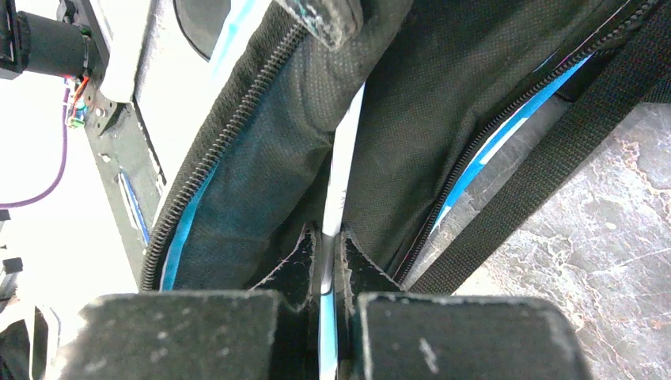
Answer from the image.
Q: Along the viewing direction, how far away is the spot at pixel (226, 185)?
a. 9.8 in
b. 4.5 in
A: b
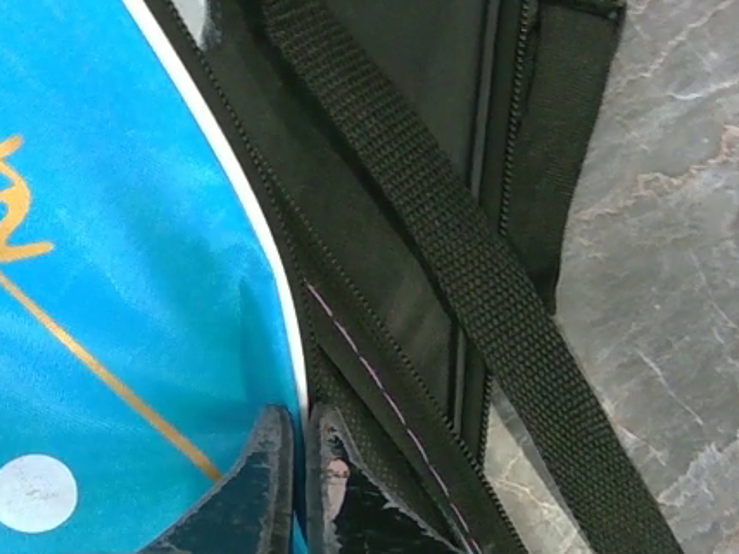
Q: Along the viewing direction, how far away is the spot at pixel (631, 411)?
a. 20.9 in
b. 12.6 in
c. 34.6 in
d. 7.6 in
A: d
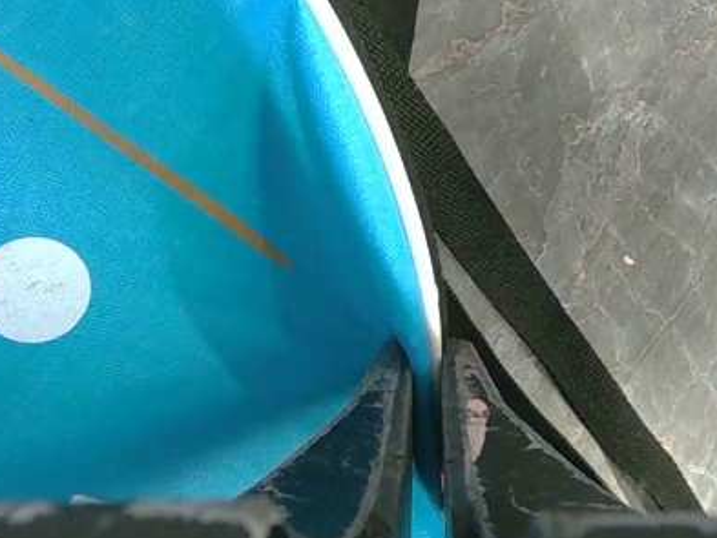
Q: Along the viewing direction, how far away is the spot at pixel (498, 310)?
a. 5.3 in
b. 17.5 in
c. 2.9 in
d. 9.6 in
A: d
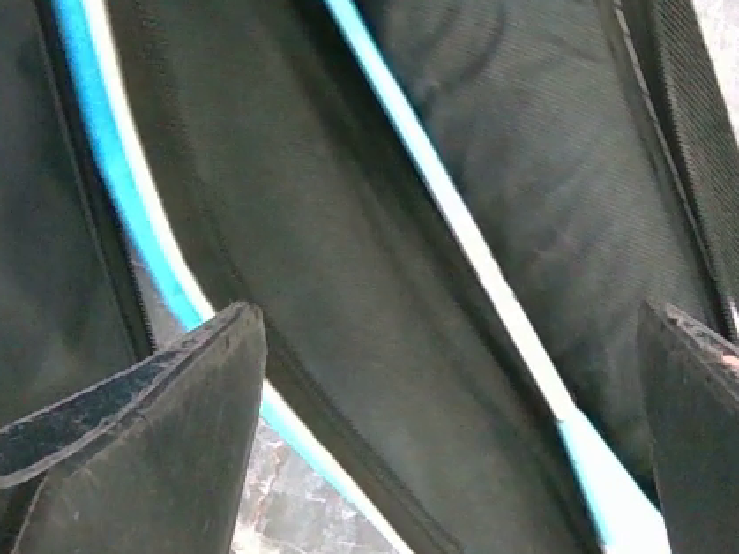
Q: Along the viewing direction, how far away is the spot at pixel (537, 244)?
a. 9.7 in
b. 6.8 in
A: a
